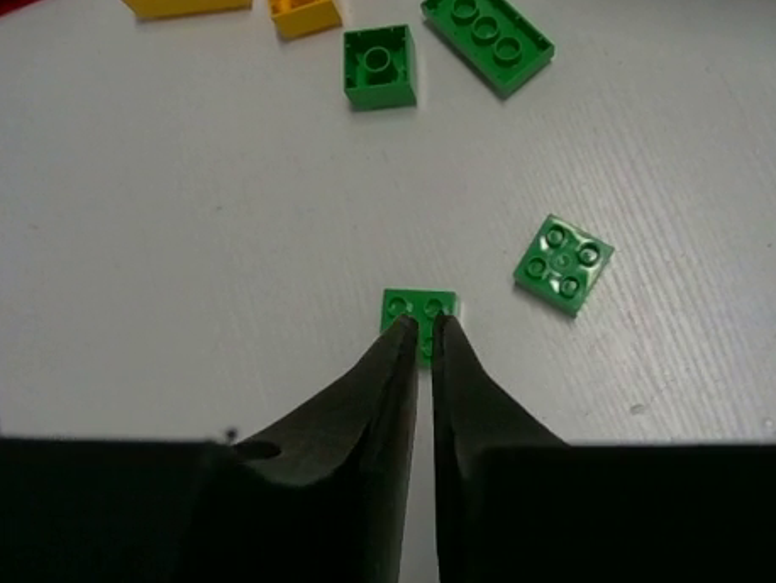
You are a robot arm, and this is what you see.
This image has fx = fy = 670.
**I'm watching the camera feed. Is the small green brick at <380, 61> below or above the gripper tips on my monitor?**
above

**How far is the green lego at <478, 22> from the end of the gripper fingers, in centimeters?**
21.9 cm

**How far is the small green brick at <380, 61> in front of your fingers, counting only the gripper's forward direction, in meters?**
0.197 m

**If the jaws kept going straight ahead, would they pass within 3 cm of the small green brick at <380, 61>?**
nope

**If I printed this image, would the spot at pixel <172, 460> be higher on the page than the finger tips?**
nope

